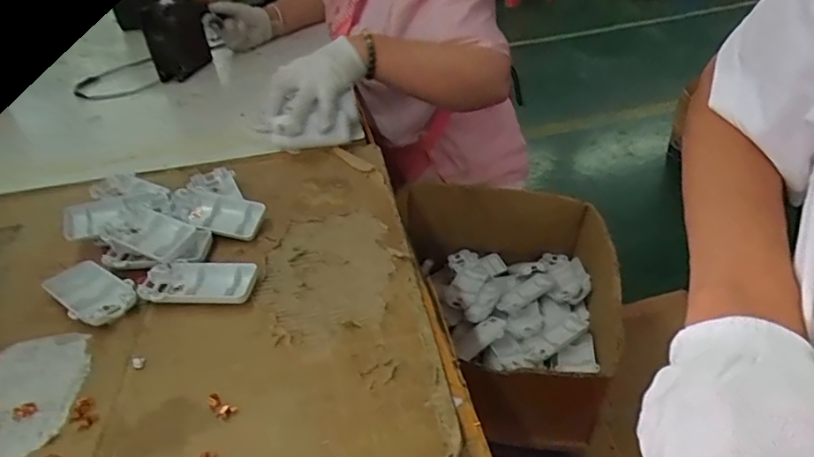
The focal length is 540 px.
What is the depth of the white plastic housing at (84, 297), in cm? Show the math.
Opposite edges: (70, 266), (118, 318)
Actual size ≈ 6.2 cm
Size in pixels = √((118 - 70)² + (318 - 266)²) = 71 px
Distance = focal length × actual size / size in pixels = 540 × 6.2 / 71 = 47.2 cm
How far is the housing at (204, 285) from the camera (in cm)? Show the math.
Opposite edges: (137, 285), (254, 286)
Actual size ≈ 10.4 cm
Size in pixels = √((254 - 137)² + (286 - 285)²) = 117 px
Distance = focal length × actual size / size in pixels = 540 × 10.4 / 117 = 48.0 cm
